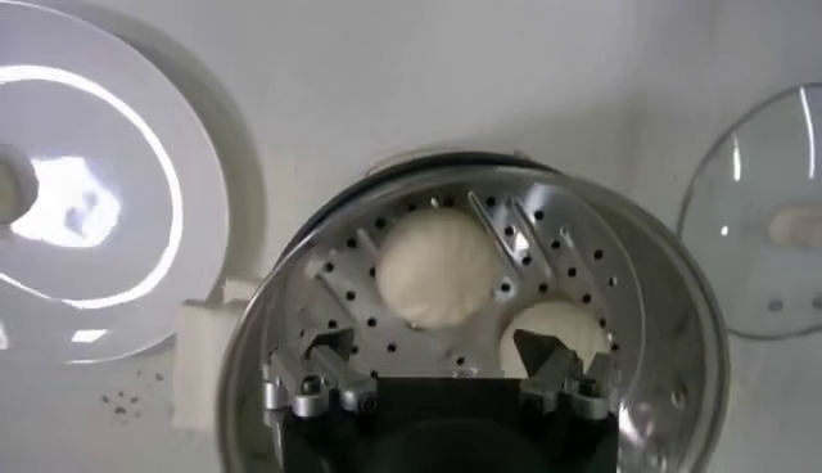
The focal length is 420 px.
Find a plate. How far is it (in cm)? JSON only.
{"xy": [116, 206], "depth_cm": 39.6}
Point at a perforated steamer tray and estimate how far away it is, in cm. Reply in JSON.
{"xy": [583, 255], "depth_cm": 30.0}
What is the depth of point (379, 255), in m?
0.277
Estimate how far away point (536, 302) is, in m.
0.306
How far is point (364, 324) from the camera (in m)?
0.300
